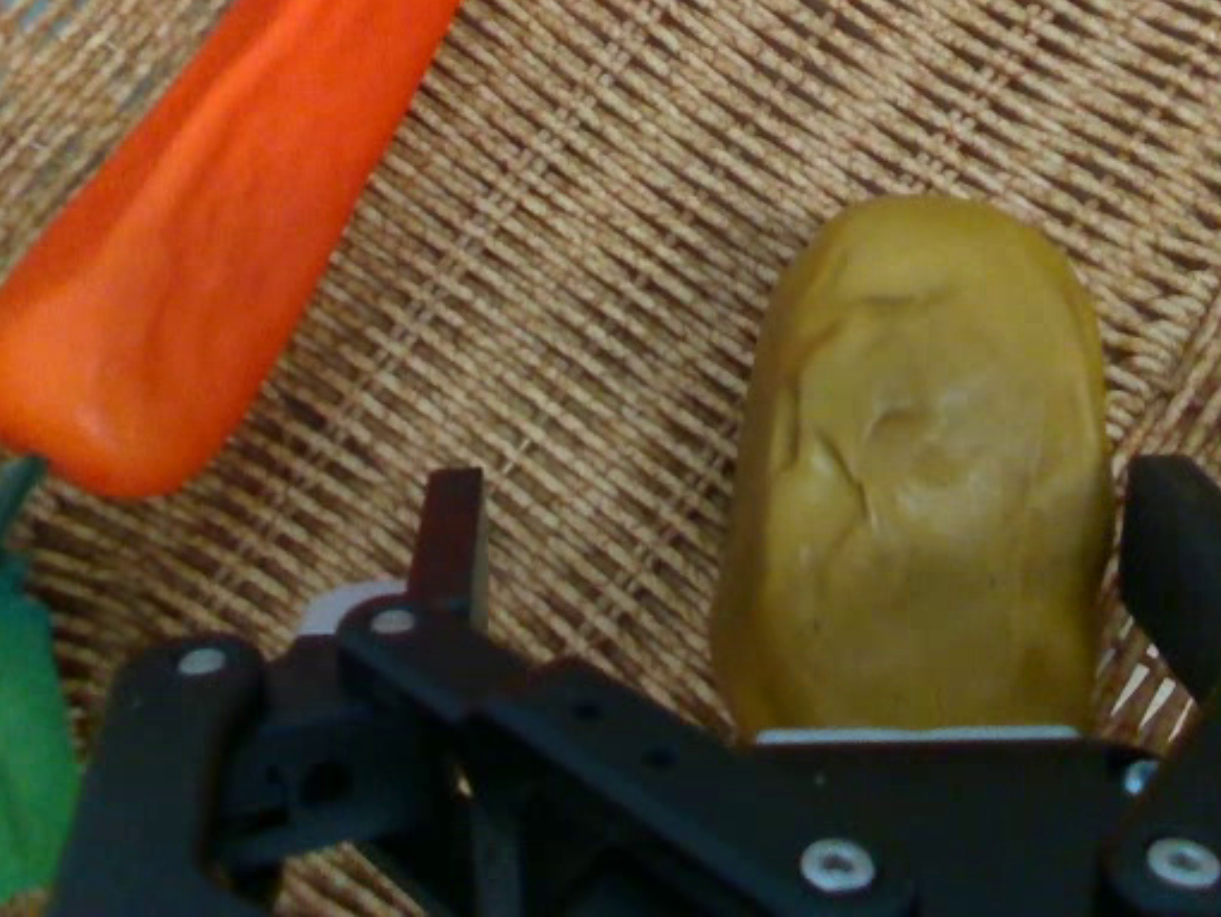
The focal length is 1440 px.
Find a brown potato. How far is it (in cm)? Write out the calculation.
Position in the image: (925, 463)
Edge pixels: (738, 456), (1113, 490)
Size in the image = sqrt((1113 - 738)^2 + (490 - 456)^2) = 377 px
Physical size ≈ 5.0 cm
Distance = focal length * physical size / size in the image = 1440 * 5.0 / 377 = 19.1 cm
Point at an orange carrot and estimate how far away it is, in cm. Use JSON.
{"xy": [257, 154], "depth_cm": 23.1}
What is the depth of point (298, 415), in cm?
25.8
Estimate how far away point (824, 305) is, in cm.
20.2
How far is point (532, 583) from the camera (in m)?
0.249
